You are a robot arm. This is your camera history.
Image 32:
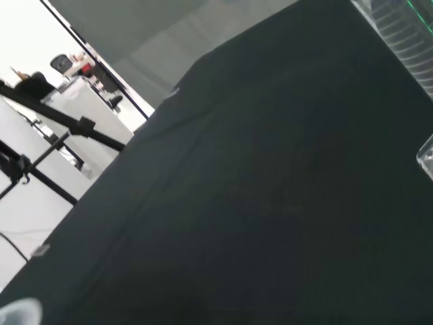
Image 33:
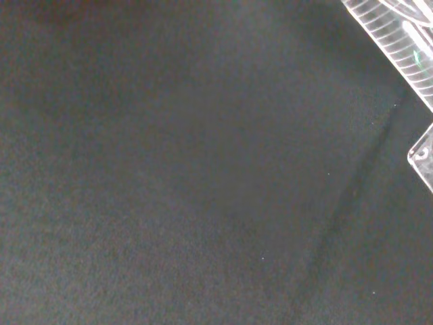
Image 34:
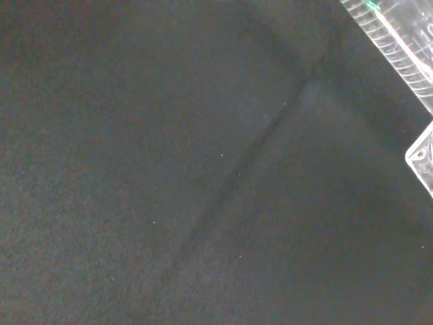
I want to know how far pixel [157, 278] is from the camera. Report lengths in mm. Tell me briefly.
Roughly 282 mm.
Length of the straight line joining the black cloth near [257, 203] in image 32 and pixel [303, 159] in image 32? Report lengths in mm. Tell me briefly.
The distance is about 58 mm.
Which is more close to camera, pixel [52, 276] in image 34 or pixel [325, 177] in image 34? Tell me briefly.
Pixel [52, 276] in image 34 is in front.
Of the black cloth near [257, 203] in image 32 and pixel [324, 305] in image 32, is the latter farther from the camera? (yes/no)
No.
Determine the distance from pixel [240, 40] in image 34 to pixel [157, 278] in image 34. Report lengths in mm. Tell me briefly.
I get 173 mm.
